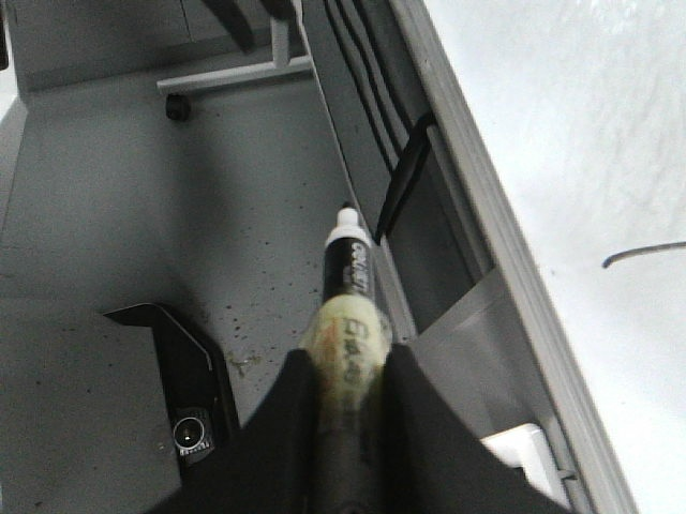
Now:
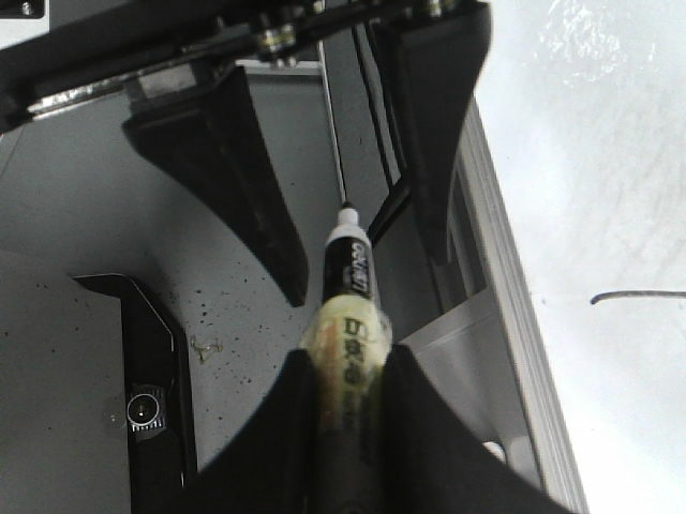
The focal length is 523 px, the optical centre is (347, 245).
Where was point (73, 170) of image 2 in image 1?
[89, 208]
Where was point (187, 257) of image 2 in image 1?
[211, 275]
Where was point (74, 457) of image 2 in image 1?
[125, 491]
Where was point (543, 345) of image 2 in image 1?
[560, 319]
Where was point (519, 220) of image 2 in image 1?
[514, 188]
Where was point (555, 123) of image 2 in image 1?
[537, 77]
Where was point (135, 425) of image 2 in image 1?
[183, 450]
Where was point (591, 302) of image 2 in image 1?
[603, 266]
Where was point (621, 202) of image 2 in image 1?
[620, 151]
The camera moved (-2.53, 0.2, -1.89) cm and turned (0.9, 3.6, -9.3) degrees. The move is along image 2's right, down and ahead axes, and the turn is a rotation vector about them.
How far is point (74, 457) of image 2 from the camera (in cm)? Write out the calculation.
In image 1: (125, 491)
Lens distortion: small
With the camera's turn undone = (125, 491) rotated by (-0.9, -3.6, 9.3) degrees = (44, 466)
Shift in x = 44 − 74 = -30 px
Pixels from centre = 44 − 347 = -303 px
Depth = (focal length × move right − pixels from centre × move ahead) / shift = (523 × (-2.53) − (-303) × (-1.89)) / (-30) = (-1323.19 − 572.67) / (-30) = -1895.86 / (-30) = 63.2 cm
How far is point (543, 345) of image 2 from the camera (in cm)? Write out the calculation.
In image 1: (560, 319)
Lens distortion: small
With the camera's turn undone = (560, 319) rotated by (-0.9, -3.6, 9.3) degrees = (508, 356)
Shift in x = 508 − 543 = -35 px
Pixels from centre = 508 − 347 = 161 px
Depth = (focal length × move right − pixels from centre × move ahead) / shift = (523 × (-2.53) − 161 × (-1.89)) / (-35) = (-1323.19 − (-304.29)) / (-35) = -1018.9 / (-35) = 29.1 cm
